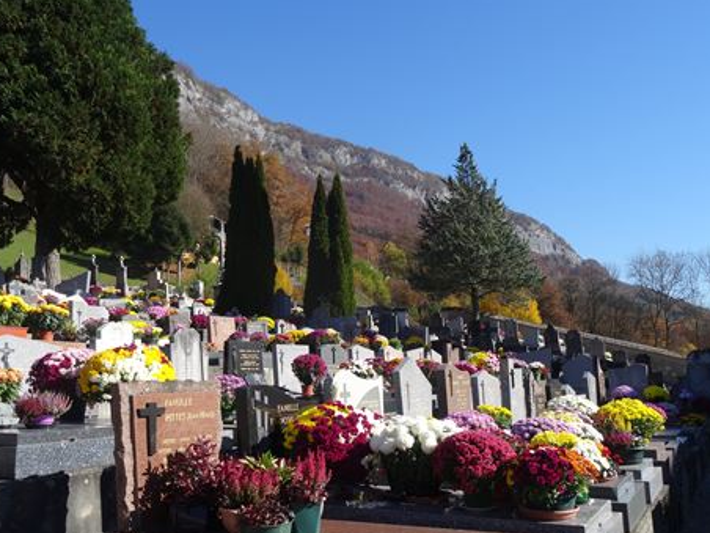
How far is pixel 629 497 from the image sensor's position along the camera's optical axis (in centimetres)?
682

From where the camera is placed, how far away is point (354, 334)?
3198cm

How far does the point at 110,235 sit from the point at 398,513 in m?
24.6

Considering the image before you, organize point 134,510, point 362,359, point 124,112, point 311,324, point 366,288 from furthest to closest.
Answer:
point 366,288 > point 311,324 > point 124,112 > point 362,359 > point 134,510

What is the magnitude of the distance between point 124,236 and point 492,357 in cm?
1515

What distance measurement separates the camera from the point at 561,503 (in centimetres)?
563

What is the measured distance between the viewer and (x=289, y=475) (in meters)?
5.17

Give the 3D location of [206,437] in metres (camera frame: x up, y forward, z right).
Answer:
(-1.44, 6.07, -1.25)

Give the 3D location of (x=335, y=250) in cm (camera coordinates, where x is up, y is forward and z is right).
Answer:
(93, 4404, -119)

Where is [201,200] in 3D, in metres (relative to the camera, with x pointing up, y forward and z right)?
(5.05, 55.87, -11.77)

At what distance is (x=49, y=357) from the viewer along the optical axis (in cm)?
877

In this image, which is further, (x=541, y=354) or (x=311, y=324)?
(x=311, y=324)

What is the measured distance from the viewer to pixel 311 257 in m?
44.1

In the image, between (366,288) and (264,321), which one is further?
(366,288)

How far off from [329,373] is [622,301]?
1933 inches

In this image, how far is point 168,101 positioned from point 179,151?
2.13 meters

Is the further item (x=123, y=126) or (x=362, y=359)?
(x=123, y=126)

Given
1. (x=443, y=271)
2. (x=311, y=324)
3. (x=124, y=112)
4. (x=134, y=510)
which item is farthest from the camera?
(x=443, y=271)

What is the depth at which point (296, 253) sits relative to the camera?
194ft

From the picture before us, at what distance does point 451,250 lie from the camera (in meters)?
44.6

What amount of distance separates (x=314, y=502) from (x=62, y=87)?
2422 centimetres

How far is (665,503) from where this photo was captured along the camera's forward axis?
873 cm

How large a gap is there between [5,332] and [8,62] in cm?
1384
